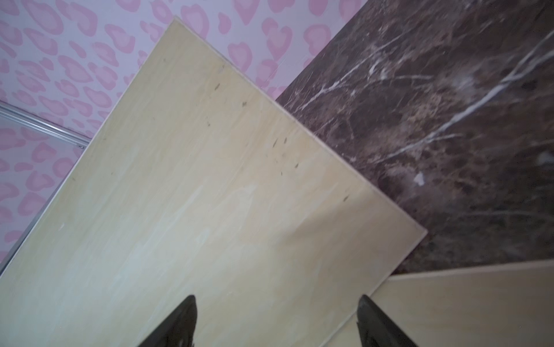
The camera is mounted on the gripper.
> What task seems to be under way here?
The gripper seems to be hovering over a bare wooden panel, but the exact task isn't clear.
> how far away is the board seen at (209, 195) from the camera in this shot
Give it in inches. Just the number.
7.3
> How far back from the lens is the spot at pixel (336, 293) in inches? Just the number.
6.8
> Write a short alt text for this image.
Slanted view of a light wooden panel between a pink heart pattern and a dark marbled surface.
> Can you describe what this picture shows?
A pale wooden panel lies at an angle beside a dark brown marbled surface with light veins and a pink heart-patterned covering, with two dark gripper tips at the bottom edge.
